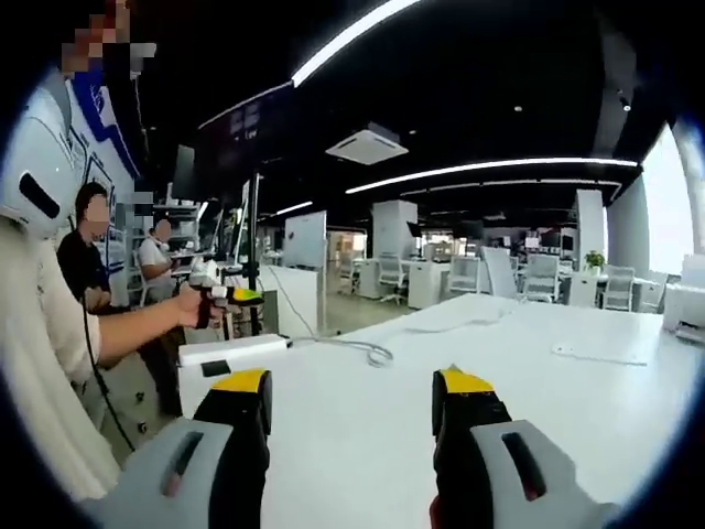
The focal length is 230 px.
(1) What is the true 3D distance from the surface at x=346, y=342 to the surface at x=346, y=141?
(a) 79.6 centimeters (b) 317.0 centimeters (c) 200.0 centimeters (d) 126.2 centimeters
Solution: (b)
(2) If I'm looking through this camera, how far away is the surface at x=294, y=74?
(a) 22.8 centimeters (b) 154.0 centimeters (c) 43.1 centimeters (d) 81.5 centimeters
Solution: (b)
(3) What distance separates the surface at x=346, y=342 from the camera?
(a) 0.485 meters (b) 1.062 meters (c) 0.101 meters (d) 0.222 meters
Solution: (a)
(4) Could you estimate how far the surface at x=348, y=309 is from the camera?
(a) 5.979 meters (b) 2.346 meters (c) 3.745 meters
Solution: (c)
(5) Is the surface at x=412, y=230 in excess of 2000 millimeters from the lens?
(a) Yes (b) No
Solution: (a)
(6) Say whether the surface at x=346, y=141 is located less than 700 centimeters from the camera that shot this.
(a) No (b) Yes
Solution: (b)
